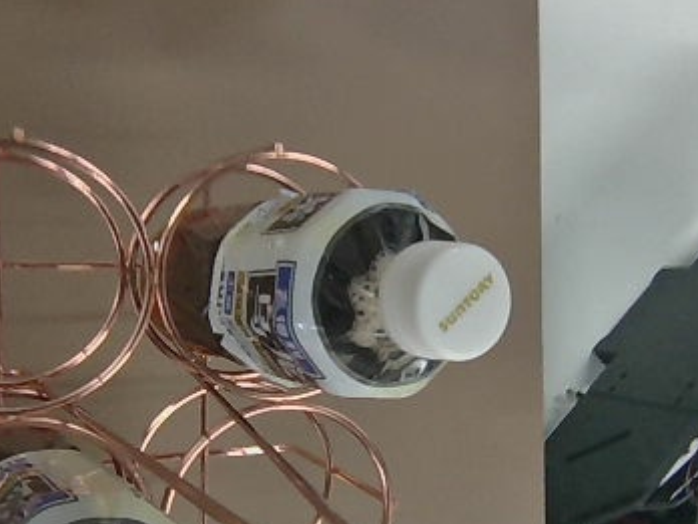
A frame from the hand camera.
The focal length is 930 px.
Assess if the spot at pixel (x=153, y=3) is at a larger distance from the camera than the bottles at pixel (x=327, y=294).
yes

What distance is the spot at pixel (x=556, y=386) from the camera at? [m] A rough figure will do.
about 0.74 meters

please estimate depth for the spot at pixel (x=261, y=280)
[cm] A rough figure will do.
about 33 centimeters

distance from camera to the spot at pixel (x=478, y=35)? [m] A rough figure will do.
about 0.60 meters

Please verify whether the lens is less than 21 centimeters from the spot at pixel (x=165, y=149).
no

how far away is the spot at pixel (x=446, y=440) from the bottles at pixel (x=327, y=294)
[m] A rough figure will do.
about 0.30 meters

